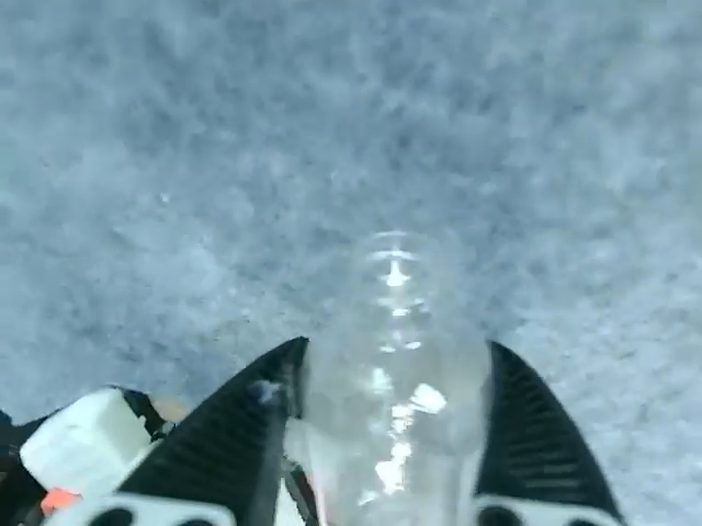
The range from the camera to pixel (x=533, y=366) is 5 in.
Given pixel (x=202, y=479) and pixel (x=160, y=306), the farther one from the lens is pixel (x=160, y=306).
Relative to the camera, pixel (x=630, y=138) sits at a depth of 3 in.
From the viewpoint of this photo, pixel (x=582, y=244) is 4 in away.
The distance of pixel (x=630, y=138) from pixel (x=533, y=366) is about 2 in.
Going straight from pixel (x=160, y=306) to pixel (x=582, y=244) covers 4 in.
